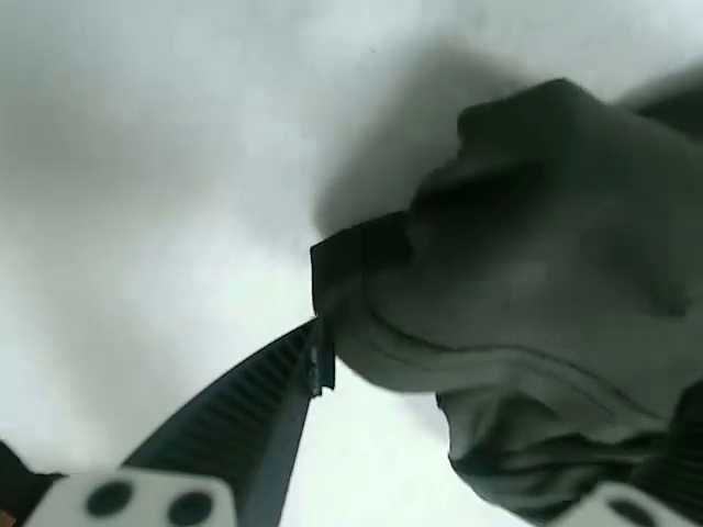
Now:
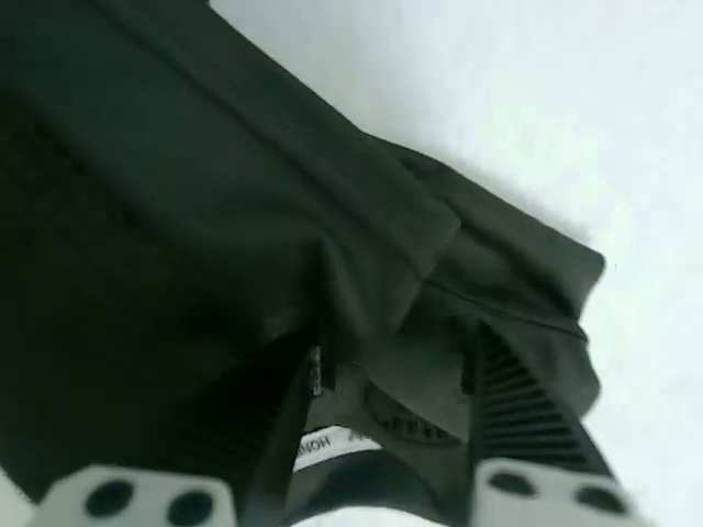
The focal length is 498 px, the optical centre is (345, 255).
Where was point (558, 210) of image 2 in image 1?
out of view
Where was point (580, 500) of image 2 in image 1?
on the gripper
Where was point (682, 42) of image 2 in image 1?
out of view
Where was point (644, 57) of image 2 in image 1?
out of view
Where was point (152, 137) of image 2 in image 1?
out of view
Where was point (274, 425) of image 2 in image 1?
on the gripper
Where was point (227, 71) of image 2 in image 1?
out of view
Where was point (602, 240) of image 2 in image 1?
out of view
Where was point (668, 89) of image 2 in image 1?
out of view
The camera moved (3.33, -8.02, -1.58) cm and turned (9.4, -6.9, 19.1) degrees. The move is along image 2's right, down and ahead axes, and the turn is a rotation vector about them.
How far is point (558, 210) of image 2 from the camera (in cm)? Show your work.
Match in image 1: out of view, so can't triangulate
Depth ~ 14.5 cm
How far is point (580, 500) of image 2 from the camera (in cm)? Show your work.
Match in image 1: it moves with the camera, so can't triangulate
Depth ~ 7.1 cm
